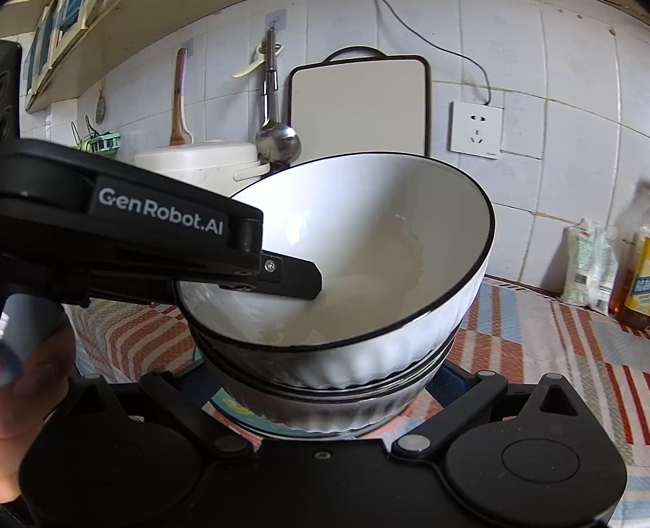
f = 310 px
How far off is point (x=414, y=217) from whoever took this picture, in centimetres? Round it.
Depth: 14 centimetres.
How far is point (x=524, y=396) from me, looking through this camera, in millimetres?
About 73 millimetres from the camera.
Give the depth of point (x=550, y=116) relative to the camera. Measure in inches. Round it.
I'd estimate 15 inches.
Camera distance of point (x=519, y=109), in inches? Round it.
16 inches.
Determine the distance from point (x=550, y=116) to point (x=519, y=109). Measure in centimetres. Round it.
About 6 centimetres.
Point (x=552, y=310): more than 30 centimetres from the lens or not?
Yes.
